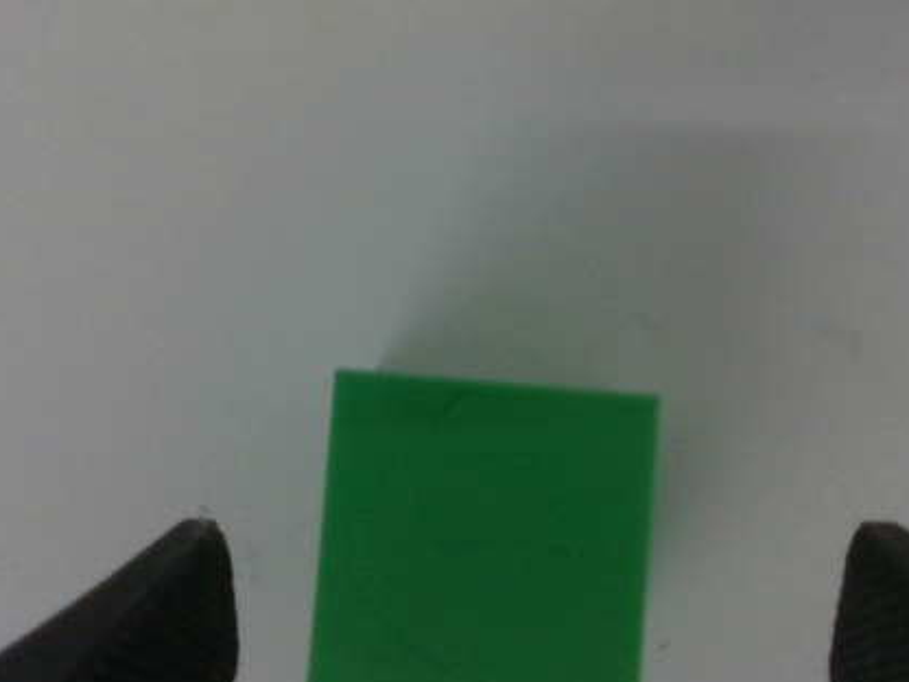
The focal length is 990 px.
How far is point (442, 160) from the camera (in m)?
0.198
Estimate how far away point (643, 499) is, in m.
0.150
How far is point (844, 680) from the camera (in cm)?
11.6
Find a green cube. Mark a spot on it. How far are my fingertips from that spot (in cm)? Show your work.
Where the fingertips would meet: at (525, 610), depth ≈ 11.9 cm
Green cube: at (490, 473), depth ≈ 14.6 cm
Ahead = object depth − fingertip depth = 14.6 − 11.9 = 2.7 cm
Right of the fingertips ≈ -0.3 cm
Down from the fingertips ≈ -1.3 cm
Straight-line distance = √(ahead² + right² + down²) = √(2.7² + (-0.3)² + (-1.3)²) = 3.0 cm
